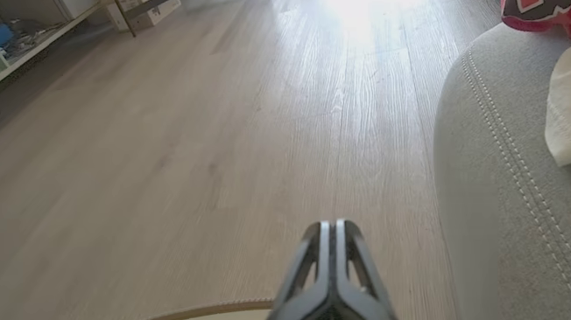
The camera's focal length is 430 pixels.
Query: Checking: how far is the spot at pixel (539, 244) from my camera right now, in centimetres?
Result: 23.6 centimetres
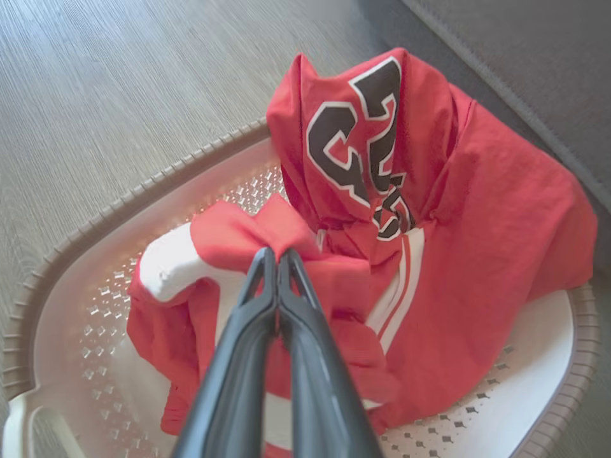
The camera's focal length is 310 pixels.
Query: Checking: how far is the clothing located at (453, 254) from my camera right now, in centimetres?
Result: 21.1 centimetres
